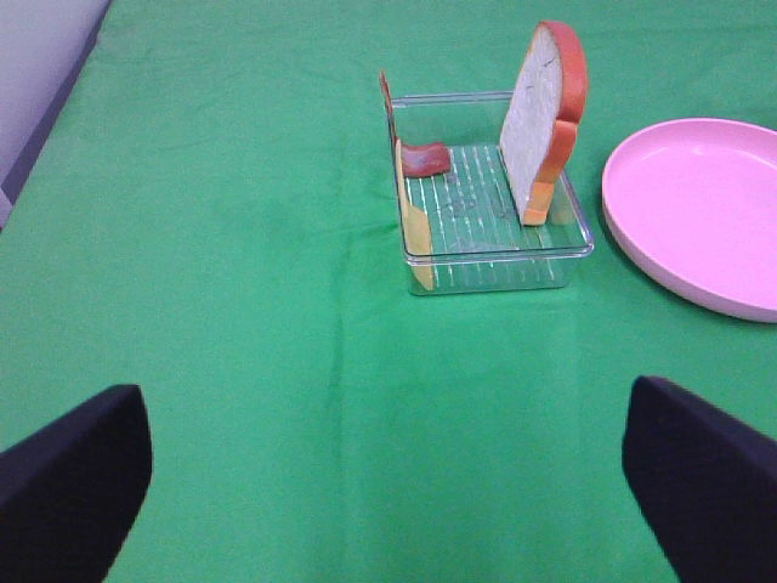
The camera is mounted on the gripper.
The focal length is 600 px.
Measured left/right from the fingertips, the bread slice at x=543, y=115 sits 11.9 cm to the right.
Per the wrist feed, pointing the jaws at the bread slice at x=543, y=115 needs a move up.
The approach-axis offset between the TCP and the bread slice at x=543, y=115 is 34.4 cm.
